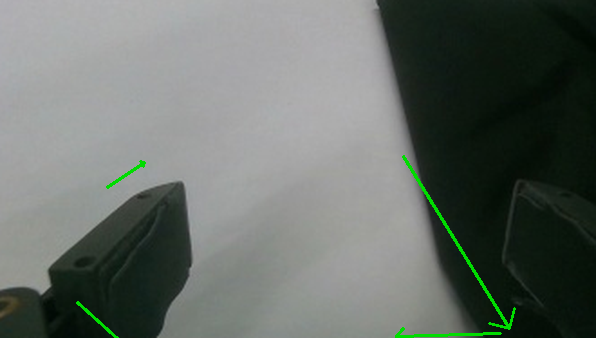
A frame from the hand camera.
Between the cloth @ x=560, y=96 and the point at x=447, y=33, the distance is 2.7 inches.
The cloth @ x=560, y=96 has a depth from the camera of 7.8 inches.
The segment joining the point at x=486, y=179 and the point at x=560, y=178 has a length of 1.7 inches.
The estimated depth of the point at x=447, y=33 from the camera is 7.8 inches.
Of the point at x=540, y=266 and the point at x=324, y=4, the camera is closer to the point at x=540, y=266.
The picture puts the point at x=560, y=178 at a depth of 7.0 inches.
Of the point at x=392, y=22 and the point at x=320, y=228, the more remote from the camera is the point at x=392, y=22.
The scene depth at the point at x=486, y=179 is 6.5 inches.
